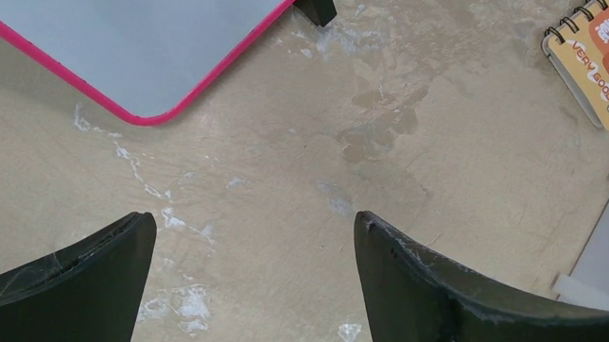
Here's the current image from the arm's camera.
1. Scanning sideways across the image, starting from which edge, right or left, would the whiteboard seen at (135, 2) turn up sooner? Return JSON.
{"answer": "left"}
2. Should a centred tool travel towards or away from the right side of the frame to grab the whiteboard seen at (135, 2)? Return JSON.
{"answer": "away from"}
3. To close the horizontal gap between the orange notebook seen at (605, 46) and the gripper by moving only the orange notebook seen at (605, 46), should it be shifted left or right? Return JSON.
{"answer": "left"}
